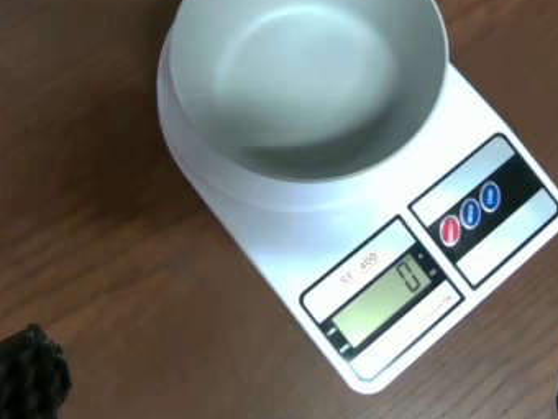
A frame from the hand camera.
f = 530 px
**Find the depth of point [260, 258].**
The range from the camera to point [260, 258] is 269 mm.

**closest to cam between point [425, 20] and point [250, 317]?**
Looking at point [425, 20] and point [250, 317], the camera sits closer to point [425, 20].

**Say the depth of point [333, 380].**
Measured from the camera, point [333, 380] is 279 mm away.

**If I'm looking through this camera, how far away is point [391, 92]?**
Point [391, 92] has a depth from the camera of 259 mm.

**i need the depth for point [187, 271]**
The z-distance from the camera to point [187, 271] is 292 mm.

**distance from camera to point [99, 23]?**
The depth of point [99, 23] is 323 mm.

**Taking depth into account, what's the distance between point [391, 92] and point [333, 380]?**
The distance of point [391, 92] from point [333, 380] is about 149 mm.

